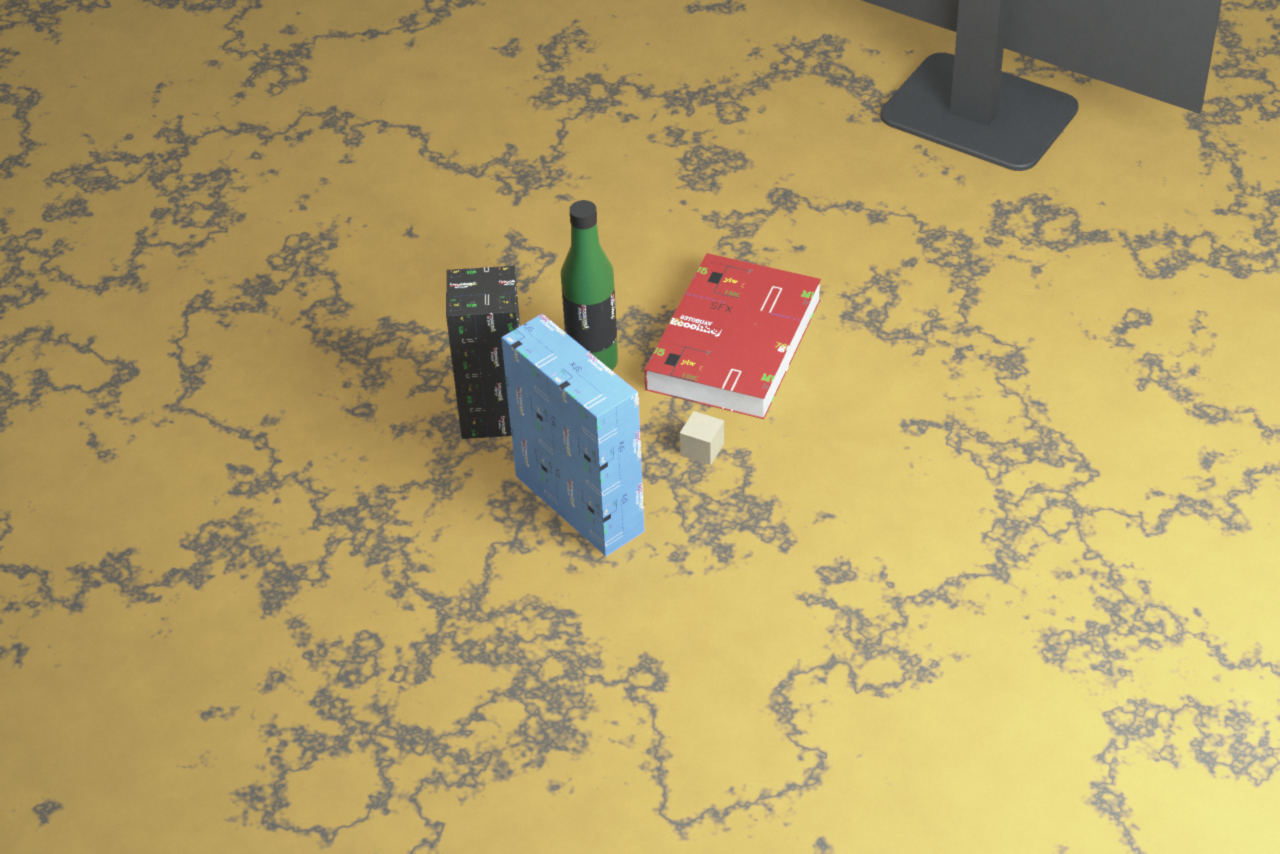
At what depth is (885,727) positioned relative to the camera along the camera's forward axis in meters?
2.305

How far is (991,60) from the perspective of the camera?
287.5cm

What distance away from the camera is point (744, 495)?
8.299 feet

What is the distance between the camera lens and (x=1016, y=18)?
284.6 cm

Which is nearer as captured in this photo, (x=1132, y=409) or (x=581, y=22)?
(x=1132, y=409)

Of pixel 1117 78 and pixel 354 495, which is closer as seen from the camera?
pixel 354 495

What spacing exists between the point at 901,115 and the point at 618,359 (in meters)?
0.563

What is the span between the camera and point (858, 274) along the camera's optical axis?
2775 mm

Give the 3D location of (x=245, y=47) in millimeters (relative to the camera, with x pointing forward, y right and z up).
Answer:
(3133, -539, 518)

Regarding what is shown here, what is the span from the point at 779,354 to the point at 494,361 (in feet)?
1.117

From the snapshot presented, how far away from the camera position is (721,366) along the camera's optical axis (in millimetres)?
2624

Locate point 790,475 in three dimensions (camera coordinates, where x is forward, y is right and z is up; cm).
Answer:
(254.8, 16.7, -5.4)

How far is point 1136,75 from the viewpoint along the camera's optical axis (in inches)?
110.20

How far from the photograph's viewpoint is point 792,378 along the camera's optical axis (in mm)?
2654

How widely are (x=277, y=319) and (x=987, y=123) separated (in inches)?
36.94

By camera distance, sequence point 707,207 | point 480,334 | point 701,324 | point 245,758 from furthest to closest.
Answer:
1. point 707,207
2. point 701,324
3. point 480,334
4. point 245,758

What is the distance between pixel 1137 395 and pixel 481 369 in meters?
0.748

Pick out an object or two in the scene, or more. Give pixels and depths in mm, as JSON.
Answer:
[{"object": "book", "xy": [733, 335], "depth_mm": 2659}, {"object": "monitor", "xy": [1056, 34], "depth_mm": 2827}]
